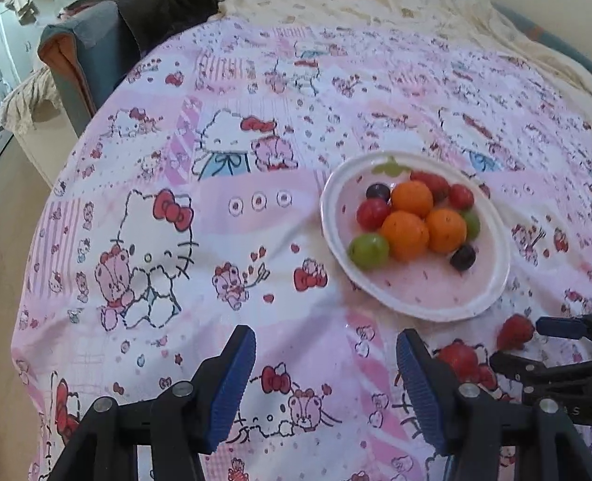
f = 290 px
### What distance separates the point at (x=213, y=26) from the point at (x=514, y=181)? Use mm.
615

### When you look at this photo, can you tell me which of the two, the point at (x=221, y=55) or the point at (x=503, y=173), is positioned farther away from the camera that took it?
point at (x=221, y=55)

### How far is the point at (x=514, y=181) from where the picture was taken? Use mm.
291

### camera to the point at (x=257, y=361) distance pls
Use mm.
181

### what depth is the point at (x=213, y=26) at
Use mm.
466

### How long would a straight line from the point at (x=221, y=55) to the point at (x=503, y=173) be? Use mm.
482

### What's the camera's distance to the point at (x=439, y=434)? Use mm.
57

